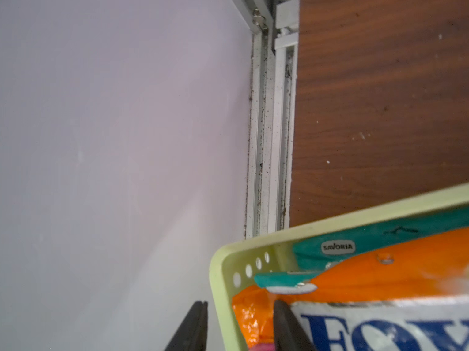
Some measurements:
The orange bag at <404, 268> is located 0.070m from the end effector's fingertips.
